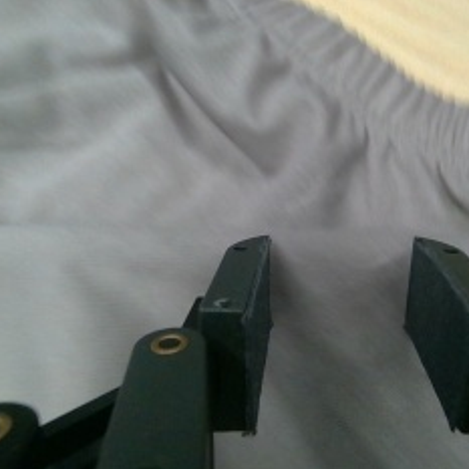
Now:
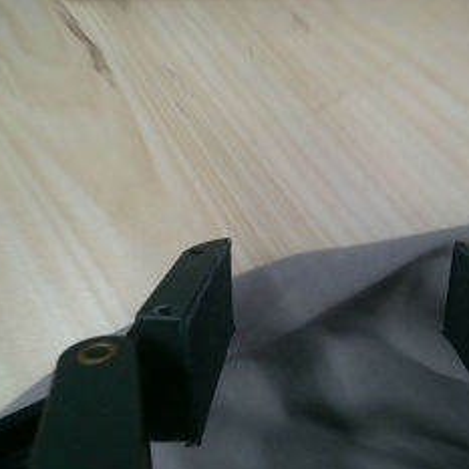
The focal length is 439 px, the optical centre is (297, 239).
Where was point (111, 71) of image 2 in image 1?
out of view
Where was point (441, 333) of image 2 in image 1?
moved
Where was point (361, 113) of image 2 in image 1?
out of view
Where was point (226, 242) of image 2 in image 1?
on the gripper
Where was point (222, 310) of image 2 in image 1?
on the gripper
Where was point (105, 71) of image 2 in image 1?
out of view
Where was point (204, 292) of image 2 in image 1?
on the gripper
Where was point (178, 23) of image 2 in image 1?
out of view
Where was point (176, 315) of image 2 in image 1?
on the gripper
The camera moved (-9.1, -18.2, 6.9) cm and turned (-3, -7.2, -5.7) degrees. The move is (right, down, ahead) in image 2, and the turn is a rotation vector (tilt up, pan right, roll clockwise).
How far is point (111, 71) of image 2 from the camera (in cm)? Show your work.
In image 1: out of view, so can't triangulate
Depth ≈ 18.0 cm
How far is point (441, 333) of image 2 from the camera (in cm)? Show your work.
In image 1: it moved, so can't triangulate
Depth ≈ 11.4 cm
